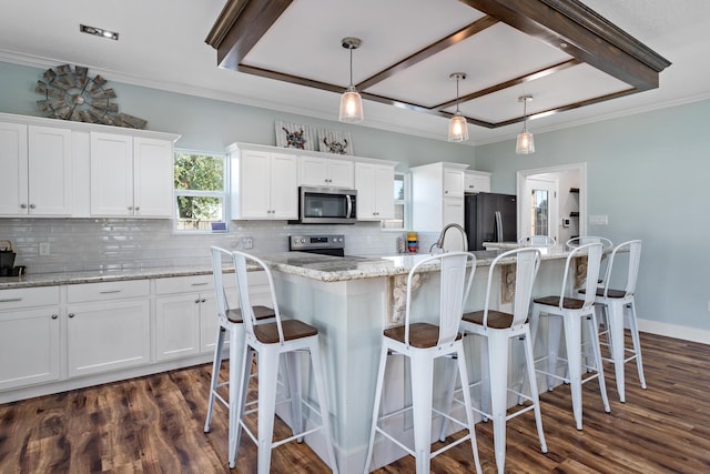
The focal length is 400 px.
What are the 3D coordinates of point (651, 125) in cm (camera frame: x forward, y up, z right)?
(466, 129, 344)

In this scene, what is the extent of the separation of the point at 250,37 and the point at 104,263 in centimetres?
248

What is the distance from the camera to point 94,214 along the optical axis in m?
3.32

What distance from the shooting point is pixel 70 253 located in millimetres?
3477

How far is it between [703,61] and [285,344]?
4135mm

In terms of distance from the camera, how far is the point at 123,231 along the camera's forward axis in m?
3.71

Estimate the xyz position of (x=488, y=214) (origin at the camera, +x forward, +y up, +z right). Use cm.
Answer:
(571, 32, 190)

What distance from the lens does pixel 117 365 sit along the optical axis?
3164 millimetres

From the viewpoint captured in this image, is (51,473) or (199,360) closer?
(51,473)

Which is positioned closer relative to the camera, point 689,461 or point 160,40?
point 689,461

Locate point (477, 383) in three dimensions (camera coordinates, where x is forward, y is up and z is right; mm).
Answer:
(2482, -905, 758)

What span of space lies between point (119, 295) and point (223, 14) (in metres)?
2.21

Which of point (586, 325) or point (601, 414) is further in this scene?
point (586, 325)

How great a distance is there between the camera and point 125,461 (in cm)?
212

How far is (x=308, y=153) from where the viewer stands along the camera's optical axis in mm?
4496

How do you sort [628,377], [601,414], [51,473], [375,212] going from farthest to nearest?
[375,212] > [628,377] > [601,414] > [51,473]

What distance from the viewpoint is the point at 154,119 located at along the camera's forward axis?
12.6ft

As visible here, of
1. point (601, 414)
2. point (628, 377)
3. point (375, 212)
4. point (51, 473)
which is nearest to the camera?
point (51, 473)

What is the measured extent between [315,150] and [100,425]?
3.42 meters

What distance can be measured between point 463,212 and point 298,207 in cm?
256

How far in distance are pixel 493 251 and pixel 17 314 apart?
3546 millimetres

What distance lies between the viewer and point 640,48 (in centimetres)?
299

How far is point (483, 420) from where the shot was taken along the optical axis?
2529 millimetres
